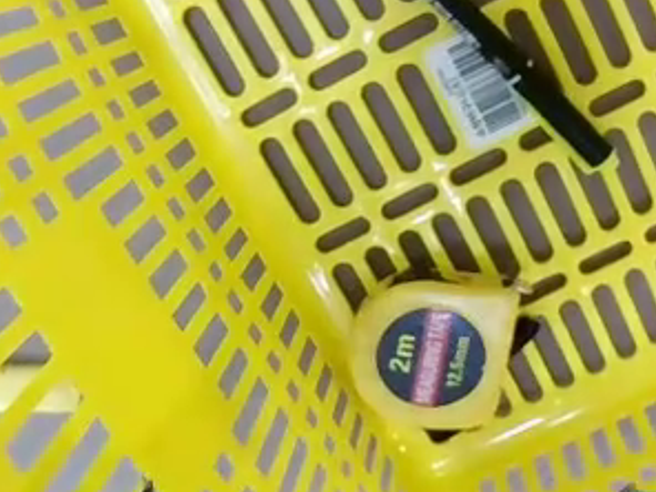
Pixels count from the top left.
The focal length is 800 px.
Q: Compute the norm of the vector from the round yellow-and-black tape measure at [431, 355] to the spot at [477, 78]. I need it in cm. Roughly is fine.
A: Approximately 10 centimetres.
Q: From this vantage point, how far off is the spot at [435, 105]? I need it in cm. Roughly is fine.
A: Close to 28 centimetres.
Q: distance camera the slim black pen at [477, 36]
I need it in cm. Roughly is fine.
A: 25 centimetres.
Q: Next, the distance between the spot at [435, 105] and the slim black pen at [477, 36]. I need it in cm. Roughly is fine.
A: Looks like 3 centimetres.
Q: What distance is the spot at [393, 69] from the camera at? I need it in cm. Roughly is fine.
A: The spot at [393, 69] sits about 27 centimetres away.
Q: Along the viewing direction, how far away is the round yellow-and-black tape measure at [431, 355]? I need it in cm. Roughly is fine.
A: Roughly 28 centimetres.
